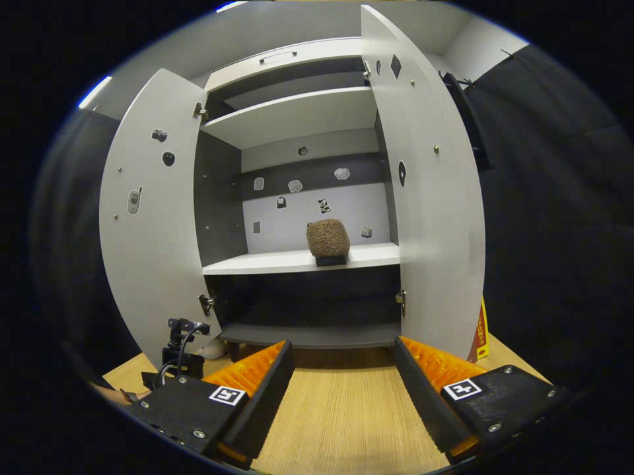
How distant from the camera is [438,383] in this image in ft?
0.222

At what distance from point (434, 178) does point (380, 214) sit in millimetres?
488

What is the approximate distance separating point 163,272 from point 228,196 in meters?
0.368

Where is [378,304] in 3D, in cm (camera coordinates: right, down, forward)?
(17.7, 22.5, 57.2)

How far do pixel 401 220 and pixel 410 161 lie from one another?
130mm

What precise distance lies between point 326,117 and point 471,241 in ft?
1.911

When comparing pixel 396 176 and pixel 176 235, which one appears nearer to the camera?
pixel 396 176

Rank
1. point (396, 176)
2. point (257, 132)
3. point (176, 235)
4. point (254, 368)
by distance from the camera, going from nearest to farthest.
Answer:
point (254, 368), point (396, 176), point (176, 235), point (257, 132)

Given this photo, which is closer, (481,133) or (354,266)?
(354,266)

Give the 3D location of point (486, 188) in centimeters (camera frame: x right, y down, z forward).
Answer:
(70.9, -24.8, 65.3)

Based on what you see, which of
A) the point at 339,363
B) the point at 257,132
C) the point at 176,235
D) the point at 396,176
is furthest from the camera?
the point at 257,132

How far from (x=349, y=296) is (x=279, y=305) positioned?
238mm

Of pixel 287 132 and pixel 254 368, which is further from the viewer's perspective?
pixel 287 132

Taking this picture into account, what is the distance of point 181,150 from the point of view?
0.398m

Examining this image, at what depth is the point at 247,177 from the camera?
0.712m

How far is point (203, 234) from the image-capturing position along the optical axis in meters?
0.515

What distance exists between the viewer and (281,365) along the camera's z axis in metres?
0.109

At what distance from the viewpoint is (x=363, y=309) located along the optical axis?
557 millimetres

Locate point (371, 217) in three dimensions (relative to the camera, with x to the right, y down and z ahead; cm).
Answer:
(17.3, -7.4, 65.1)

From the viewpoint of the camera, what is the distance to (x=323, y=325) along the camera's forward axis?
50.5 centimetres

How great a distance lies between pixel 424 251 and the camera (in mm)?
226

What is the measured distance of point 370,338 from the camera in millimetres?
415

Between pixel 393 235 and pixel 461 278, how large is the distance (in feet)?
1.459
